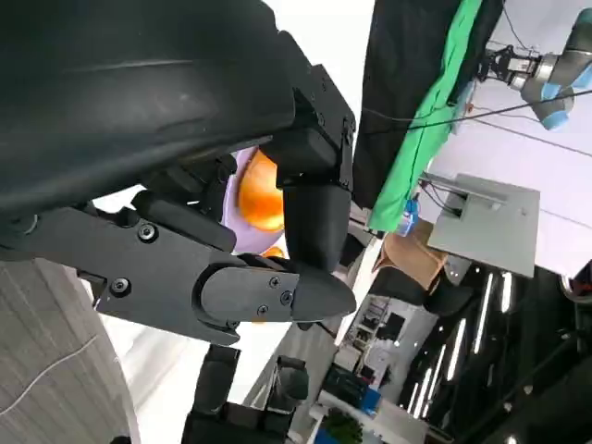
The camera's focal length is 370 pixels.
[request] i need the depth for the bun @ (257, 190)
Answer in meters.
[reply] 0.4 m.
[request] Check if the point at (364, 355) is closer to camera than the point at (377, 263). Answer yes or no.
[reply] No.
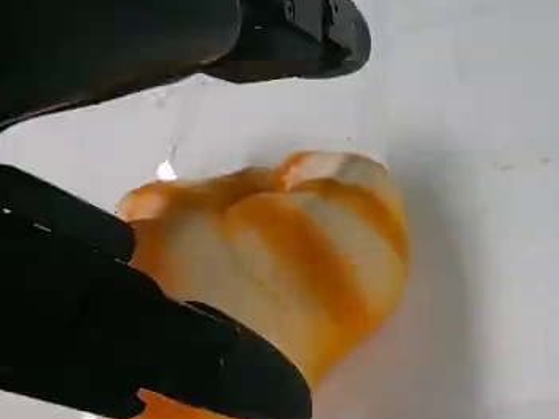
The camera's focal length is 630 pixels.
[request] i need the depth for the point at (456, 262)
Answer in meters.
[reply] 0.2 m.
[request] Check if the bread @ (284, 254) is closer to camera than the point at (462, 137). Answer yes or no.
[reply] Yes.
